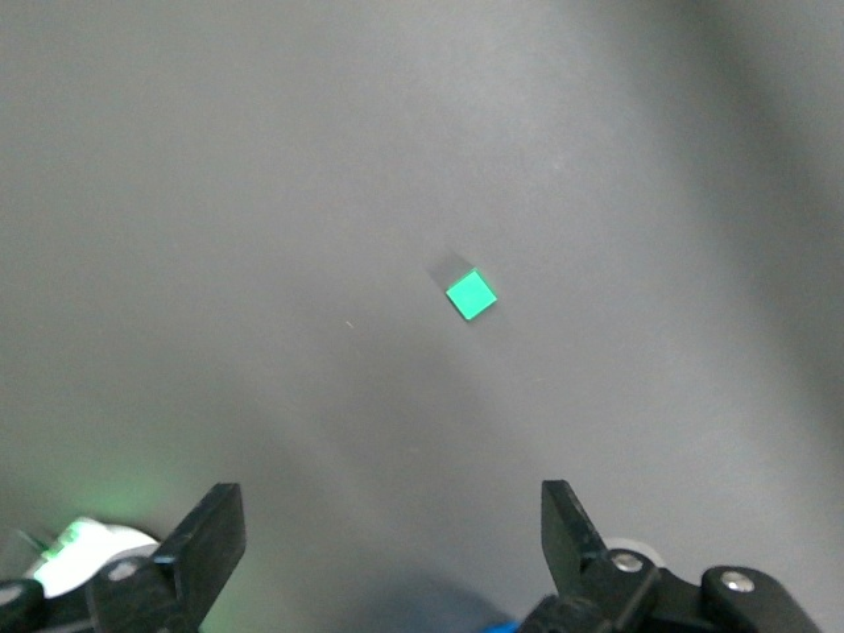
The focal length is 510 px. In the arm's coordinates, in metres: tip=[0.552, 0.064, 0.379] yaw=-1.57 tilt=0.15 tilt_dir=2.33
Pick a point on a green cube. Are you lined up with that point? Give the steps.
Green cube: at (470, 293)
Going straight down, the gripper lands at: (454, 312)
Error right in the picture ≈ 0.017 m
Error up in the picture ≈ 0.021 m
Picture right, in the arm's axes = (cos(yaw), sin(yaw)) = (cos(-1.57), sin(-1.57)) = (0.001, -1.000)
Picture up, in the arm's axes = (-sin(yaw), cos(yaw)) = (1.000, 0.001)
Move = error right × picture right + error up × picture up = 0.017 × (0.001, -1.000) + 0.021 × (1.000, 0.001) = (0.021, -0.017) m
New position = tip + move = (0.552, 0.064) + (0.021, -0.017) = (0.573, 0.047) m
Length of the move = √(0.021² + (-0.017)²) = 0.027 m
Lined up (within 0.02 m)? 0.027 ≥ 0.02, so no
